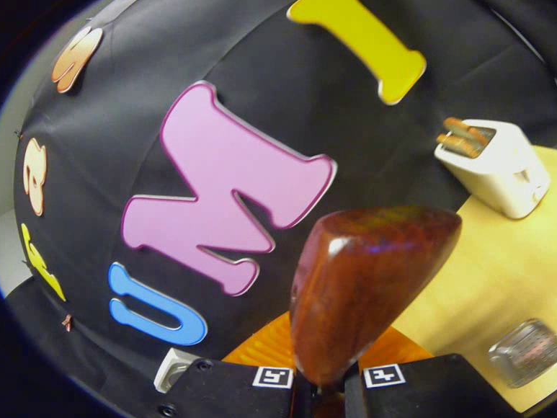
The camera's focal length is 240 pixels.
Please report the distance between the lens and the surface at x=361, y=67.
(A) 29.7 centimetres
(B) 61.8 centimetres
A

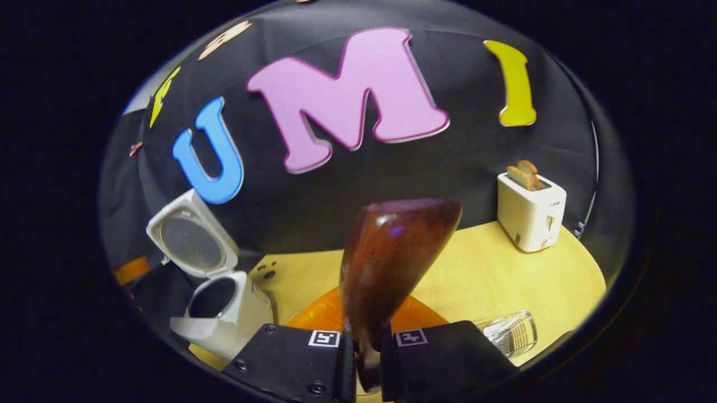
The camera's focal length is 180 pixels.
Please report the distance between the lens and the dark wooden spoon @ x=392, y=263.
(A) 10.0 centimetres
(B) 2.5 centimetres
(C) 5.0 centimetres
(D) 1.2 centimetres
C

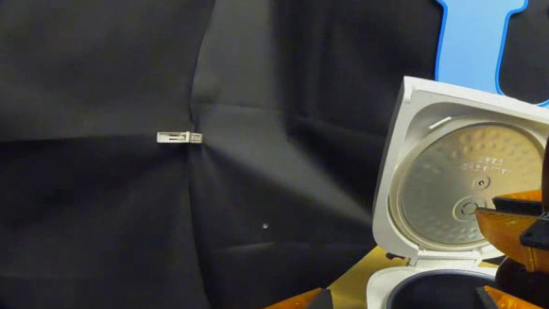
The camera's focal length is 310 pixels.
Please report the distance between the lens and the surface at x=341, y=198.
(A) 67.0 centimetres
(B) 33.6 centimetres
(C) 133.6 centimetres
A

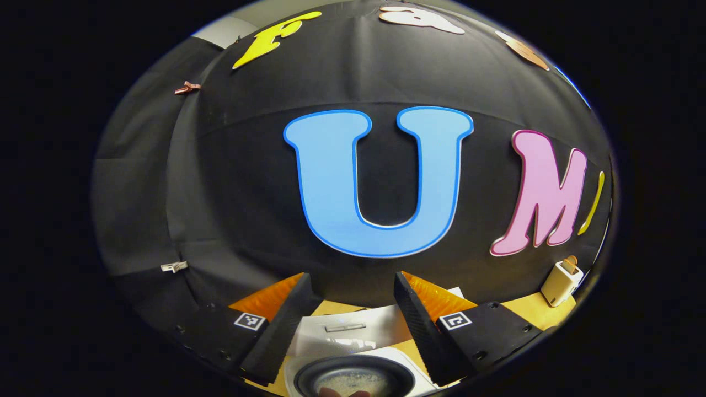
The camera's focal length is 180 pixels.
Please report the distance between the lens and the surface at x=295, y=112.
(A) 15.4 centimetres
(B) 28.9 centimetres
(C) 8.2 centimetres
B

